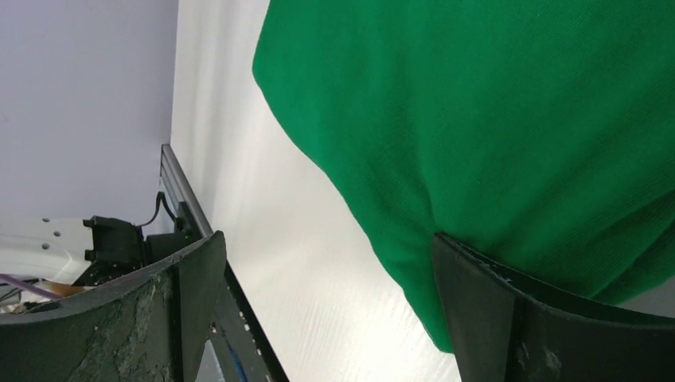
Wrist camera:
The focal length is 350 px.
L/R offset to the green t-shirt at (477, 111) (m; use signs: + is left): -0.06
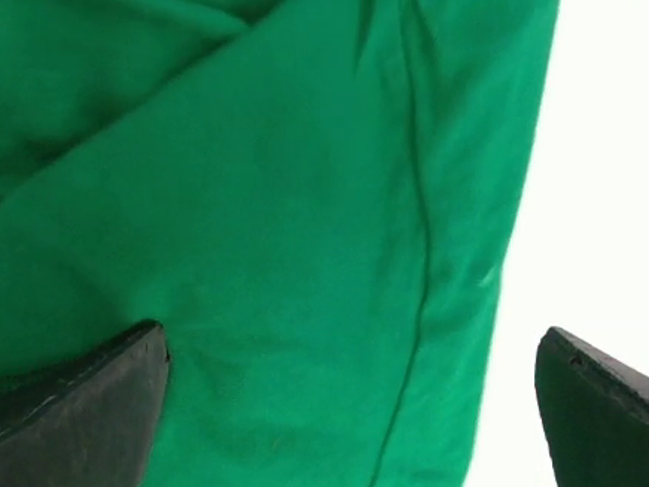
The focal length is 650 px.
L/R offset to the green t-shirt at (176, 121) (m; positive means left): 0.04
